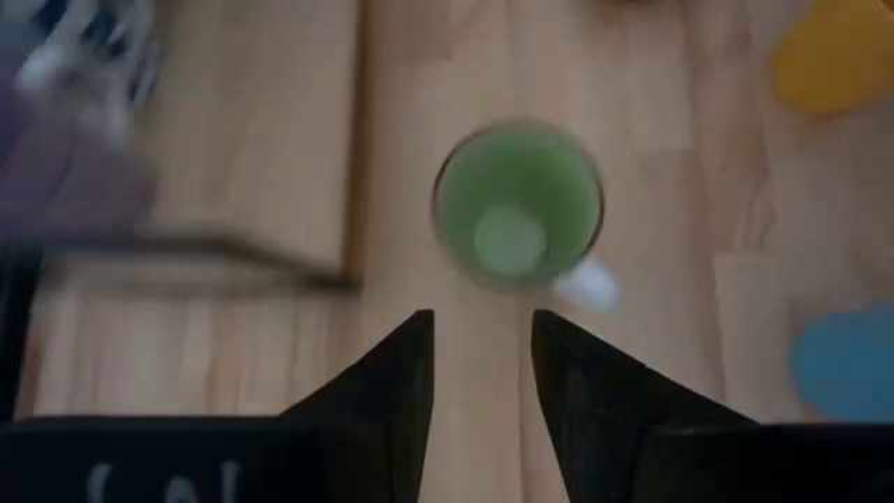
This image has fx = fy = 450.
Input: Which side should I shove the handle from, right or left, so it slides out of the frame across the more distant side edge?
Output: right
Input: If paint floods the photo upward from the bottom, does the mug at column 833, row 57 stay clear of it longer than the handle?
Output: yes
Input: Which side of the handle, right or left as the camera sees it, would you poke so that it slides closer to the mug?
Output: left
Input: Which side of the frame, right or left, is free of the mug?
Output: left
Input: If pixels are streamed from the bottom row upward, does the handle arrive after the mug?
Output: no
